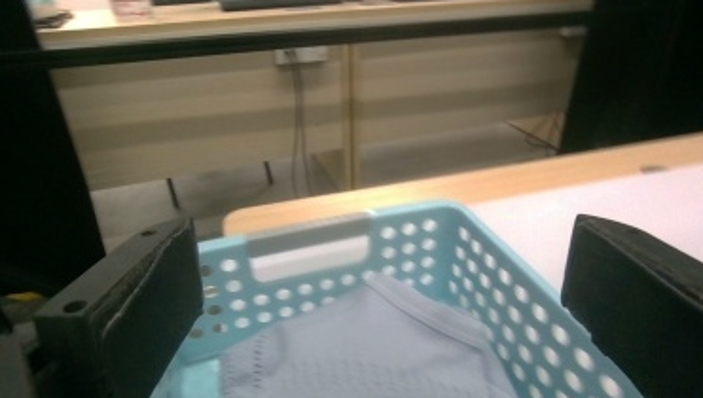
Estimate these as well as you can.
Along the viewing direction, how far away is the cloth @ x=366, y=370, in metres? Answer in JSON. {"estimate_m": 0.191}
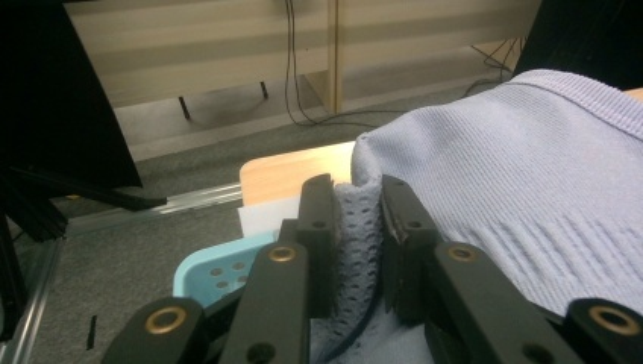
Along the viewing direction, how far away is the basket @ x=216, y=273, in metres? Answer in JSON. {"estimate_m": 0.224}
